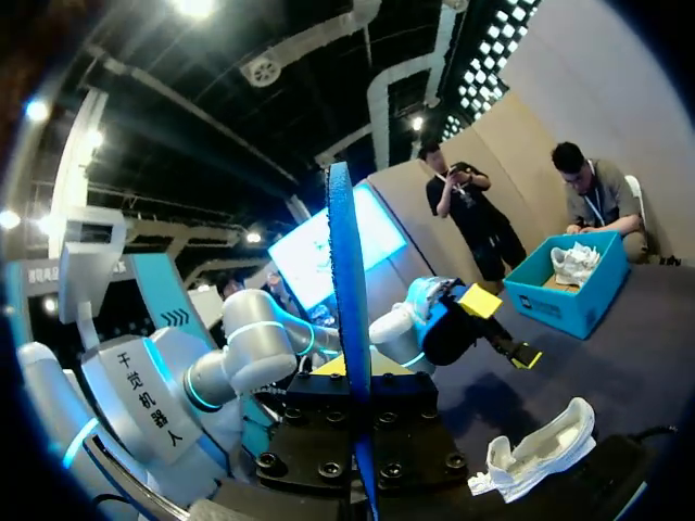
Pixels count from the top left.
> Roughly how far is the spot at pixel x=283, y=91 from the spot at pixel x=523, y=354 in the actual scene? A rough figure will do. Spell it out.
four hundred ten centimetres
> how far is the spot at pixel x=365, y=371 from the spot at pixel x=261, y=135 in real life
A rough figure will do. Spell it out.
four hundred thirty-seven centimetres
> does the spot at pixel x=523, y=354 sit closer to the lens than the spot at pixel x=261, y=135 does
yes
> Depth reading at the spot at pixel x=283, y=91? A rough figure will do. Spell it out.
two hundred seventy centimetres
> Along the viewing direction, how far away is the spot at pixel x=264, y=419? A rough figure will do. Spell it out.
two hundred one centimetres
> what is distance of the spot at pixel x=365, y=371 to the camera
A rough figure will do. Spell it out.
eight centimetres
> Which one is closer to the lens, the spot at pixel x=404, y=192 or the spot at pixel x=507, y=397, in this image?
the spot at pixel x=507, y=397
